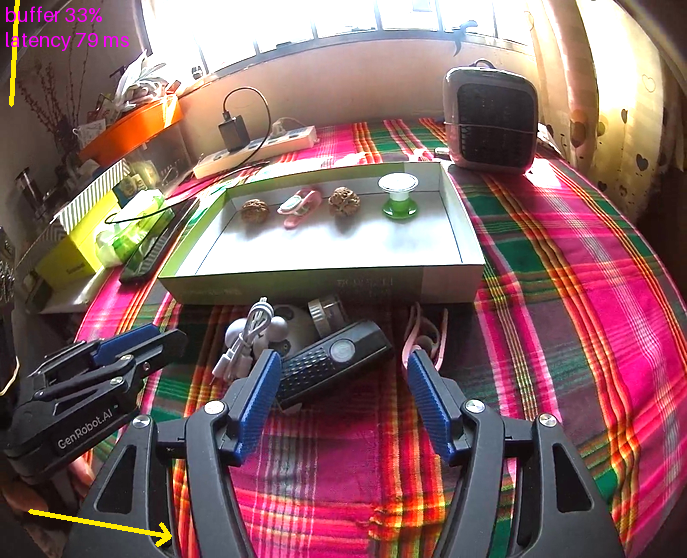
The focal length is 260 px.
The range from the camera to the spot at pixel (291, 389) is 4.8 inches.
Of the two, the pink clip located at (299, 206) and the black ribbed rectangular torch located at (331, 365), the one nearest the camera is the black ribbed rectangular torch.
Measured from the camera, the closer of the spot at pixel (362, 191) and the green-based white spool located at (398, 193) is the green-based white spool located at (398, 193).
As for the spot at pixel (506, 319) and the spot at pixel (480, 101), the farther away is the spot at pixel (480, 101).
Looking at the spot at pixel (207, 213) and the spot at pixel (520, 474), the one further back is the spot at pixel (207, 213).
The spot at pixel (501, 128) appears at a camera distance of 8.4 inches.
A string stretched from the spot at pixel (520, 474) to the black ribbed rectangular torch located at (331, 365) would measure 3.9 inches.
